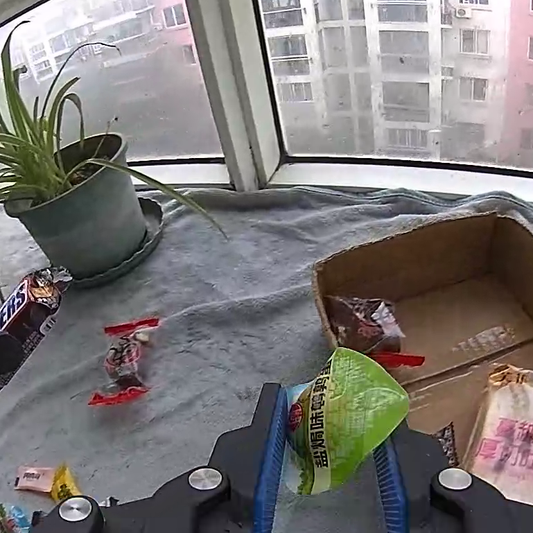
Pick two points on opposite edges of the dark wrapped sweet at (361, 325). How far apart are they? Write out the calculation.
Real span ≈ 4.9 cm
Edge pixels: (332, 324), (400, 327)
Span in pixels = √((400 − 332)² + (327 − 324)²) = 68 px
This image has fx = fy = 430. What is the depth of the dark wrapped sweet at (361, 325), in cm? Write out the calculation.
Distance = focal length × real span ÷ span in pixels = 430 × 4.9 ÷ 68 = 31.0 cm
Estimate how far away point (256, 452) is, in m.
0.087
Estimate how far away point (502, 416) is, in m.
0.222
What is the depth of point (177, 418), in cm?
29.0
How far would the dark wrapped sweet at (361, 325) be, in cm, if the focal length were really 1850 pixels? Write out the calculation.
Distance = focal length × real span ÷ span in pixels = 1850 × 4.9 ÷ 68 = 133.3 cm
